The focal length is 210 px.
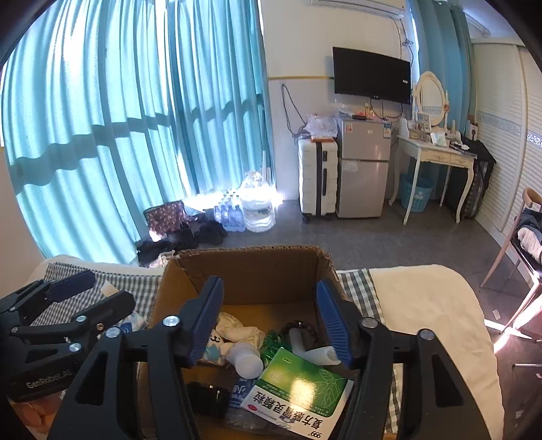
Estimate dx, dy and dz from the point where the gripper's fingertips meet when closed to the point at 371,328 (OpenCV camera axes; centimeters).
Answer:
(3.8, 0.3, -6.1)

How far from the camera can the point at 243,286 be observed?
331 millimetres

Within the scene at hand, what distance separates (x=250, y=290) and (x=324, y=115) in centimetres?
167.1

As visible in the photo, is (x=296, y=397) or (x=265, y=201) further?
(x=265, y=201)

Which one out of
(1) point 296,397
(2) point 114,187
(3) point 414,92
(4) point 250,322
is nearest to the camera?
(1) point 296,397

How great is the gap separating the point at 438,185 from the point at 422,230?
0.71m

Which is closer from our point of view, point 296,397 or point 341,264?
point 296,397

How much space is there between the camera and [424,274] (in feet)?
1.23

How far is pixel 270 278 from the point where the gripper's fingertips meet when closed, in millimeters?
191

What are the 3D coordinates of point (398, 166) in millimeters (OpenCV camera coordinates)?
(1172, -559, 1613)

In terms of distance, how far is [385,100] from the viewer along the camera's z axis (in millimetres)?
1364

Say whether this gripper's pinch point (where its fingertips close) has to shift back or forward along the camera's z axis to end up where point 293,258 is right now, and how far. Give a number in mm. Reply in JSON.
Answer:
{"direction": "forward", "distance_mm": 159}

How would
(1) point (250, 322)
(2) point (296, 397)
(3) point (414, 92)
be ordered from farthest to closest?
(3) point (414, 92) > (1) point (250, 322) > (2) point (296, 397)

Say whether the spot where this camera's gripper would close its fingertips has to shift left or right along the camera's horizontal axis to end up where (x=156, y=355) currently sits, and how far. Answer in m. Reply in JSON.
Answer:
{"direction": "left", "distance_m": 0.039}

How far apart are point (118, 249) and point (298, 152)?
5.257ft

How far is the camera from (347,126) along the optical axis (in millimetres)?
1252

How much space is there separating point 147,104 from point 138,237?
108.1cm

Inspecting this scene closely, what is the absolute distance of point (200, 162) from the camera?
6.371 ft

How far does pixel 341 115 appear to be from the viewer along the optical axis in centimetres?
137.2

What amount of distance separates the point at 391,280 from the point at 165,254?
137.9cm

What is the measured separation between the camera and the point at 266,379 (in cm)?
15.5

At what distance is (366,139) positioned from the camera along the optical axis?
1.28 m

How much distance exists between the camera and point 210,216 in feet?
5.72

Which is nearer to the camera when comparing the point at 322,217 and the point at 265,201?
the point at 265,201

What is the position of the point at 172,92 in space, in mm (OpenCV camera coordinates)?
(-911, -1249, 1492)

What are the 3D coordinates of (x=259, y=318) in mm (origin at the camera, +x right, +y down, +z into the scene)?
(-20, 161, 345)

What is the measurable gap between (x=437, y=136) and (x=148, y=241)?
8.053 feet
